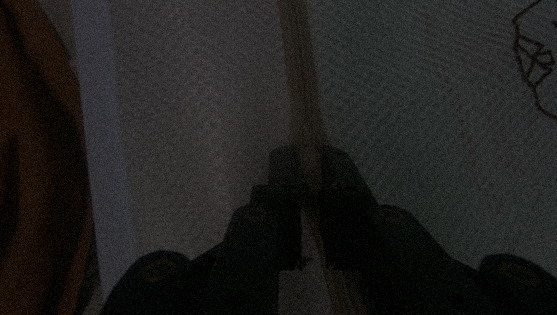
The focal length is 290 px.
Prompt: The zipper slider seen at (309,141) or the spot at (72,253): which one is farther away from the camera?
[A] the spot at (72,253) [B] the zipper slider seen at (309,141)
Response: [A]

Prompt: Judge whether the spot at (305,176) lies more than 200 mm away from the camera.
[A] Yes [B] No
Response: [B]

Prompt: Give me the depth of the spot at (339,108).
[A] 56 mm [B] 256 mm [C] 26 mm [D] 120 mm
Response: [D]

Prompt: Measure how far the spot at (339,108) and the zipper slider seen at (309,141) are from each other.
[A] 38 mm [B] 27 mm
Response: [B]

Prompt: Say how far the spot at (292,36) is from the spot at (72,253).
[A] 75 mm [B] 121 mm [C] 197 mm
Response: [C]

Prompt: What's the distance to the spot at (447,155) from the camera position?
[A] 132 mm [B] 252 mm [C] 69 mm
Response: [A]

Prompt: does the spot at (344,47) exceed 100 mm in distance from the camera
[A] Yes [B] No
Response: [A]

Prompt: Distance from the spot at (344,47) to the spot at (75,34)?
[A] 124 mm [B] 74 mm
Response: [A]

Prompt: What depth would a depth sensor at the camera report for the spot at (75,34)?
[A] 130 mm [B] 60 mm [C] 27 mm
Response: [A]

